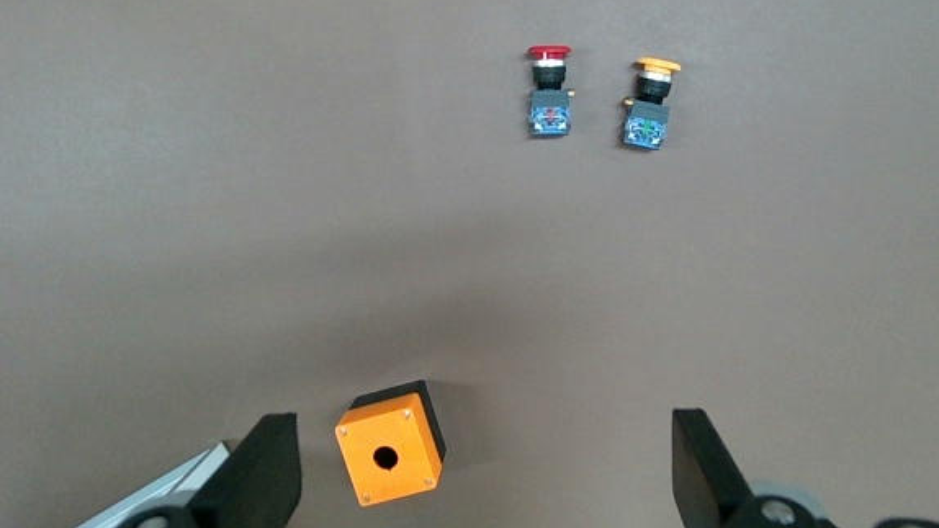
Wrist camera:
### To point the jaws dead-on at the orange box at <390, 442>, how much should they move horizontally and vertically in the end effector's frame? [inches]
4.1 to the left, then 7.9 down

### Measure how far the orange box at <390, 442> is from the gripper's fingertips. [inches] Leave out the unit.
16.9

